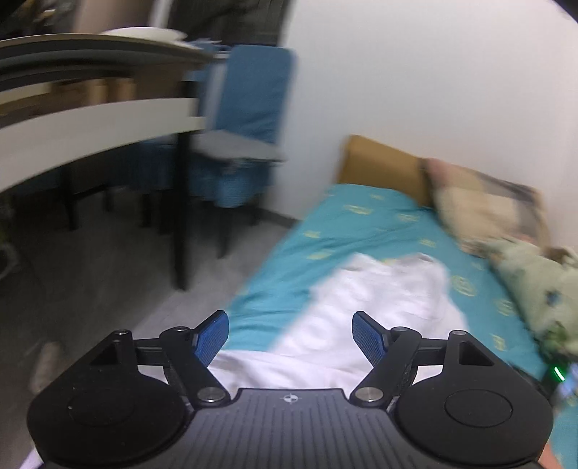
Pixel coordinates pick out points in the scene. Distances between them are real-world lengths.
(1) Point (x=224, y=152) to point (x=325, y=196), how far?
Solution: That's roughly 39.9 cm.
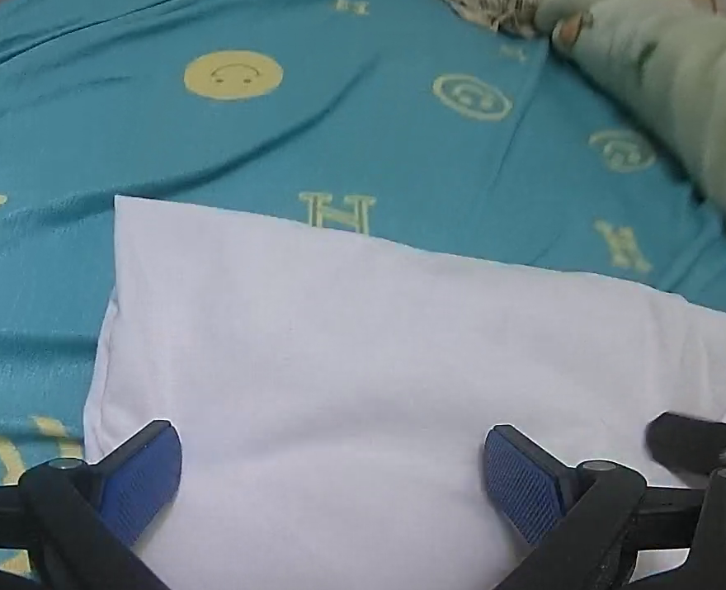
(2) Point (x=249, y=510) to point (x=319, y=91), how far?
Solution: That's roughly 33.1 cm.
